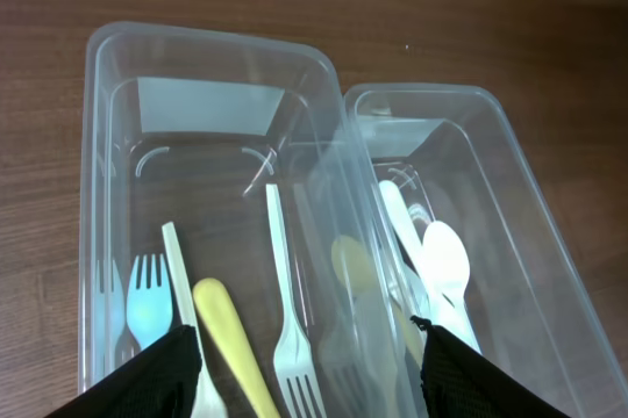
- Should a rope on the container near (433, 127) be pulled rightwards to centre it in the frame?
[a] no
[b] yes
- a
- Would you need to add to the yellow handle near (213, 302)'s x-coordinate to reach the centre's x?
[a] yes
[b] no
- a
